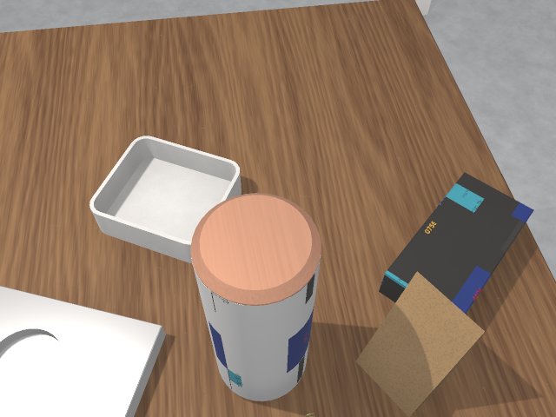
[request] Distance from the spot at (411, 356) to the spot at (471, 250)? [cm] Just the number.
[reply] 8.6
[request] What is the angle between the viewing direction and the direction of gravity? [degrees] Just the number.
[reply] 35
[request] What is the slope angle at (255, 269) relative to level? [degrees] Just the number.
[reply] 0
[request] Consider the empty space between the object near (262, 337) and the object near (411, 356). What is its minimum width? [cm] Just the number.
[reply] 3.0
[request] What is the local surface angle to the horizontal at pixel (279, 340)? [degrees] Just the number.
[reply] 90
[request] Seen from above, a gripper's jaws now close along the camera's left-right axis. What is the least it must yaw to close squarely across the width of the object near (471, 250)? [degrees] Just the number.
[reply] 39
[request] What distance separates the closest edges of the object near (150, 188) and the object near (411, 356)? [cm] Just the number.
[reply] 11.8
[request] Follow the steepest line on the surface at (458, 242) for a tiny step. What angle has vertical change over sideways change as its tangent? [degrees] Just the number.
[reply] 0
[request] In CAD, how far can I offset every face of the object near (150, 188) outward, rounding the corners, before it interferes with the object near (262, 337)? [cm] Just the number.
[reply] 5.2
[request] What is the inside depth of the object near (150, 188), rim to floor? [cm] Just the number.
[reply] 2.2
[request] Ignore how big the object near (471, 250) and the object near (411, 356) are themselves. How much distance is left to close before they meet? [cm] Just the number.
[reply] 1.7
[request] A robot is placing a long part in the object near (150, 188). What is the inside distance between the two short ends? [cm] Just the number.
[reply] 8.0
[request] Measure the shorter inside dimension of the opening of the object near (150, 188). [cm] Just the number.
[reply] 7.0
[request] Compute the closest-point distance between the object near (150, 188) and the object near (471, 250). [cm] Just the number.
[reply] 11.4
